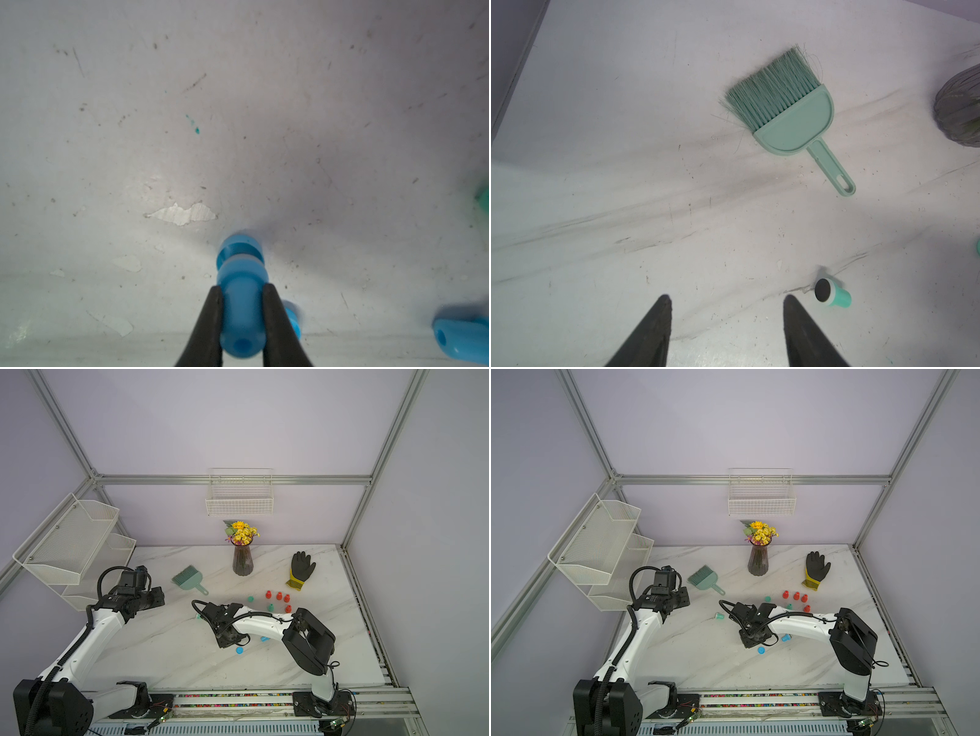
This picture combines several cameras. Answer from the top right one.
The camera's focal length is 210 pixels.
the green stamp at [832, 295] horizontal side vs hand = right
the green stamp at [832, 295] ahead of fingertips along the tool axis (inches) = 3.6
